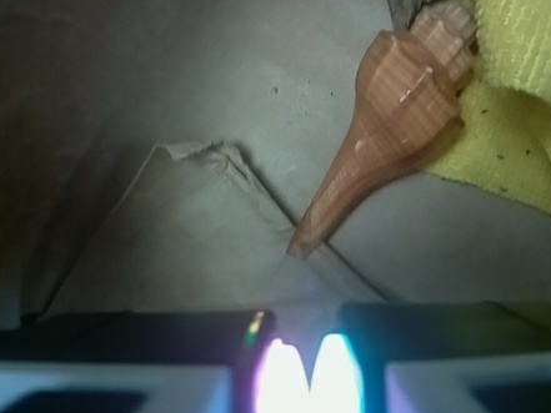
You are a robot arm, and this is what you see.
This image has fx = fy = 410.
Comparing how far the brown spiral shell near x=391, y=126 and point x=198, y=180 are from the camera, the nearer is the brown spiral shell near x=391, y=126.
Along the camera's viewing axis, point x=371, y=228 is 132 mm out.
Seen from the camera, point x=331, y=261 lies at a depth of 134 mm.
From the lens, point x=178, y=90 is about 139 mm away.
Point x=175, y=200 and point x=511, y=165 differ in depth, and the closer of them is point x=511, y=165.
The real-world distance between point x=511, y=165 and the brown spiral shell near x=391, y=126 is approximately 44 mm.
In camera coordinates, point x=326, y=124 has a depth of 132 mm.
